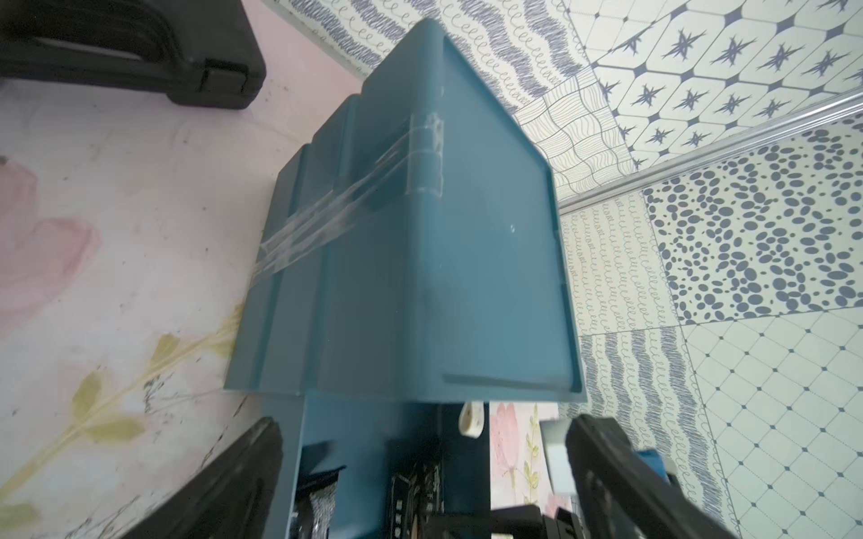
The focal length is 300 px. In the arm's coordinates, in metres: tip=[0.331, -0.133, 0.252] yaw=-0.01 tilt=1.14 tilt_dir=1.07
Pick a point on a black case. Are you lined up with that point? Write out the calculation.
Black case: at (181, 49)
Going straight down, the gripper lands at: (216, 425)
Offset right in the image: about -0.107 m
Offset up in the image: about 0.242 m
Image right, in the arm's axes = (cos(yaw), sin(yaw)) = (cos(-0.01), sin(-0.01)) = (1.000, -0.010)
Image up, in the arm's axes = (-sin(yaw), cos(yaw)) = (0.010, 1.000)
Move = offset right * image right + offset up * image up = -0.107 * (1.000, -0.010) + 0.242 * (0.010, 1.000) = (-0.105, 0.243) m
New position = tip + move = (0.331, -0.133) + (-0.105, 0.243) = (0.226, 0.110) m
Distance to move = sqrt((-0.105)^2 + 0.243^2) = 0.265 m
Lined up (within 0.02 m)? 0.265 >= 0.02, so no
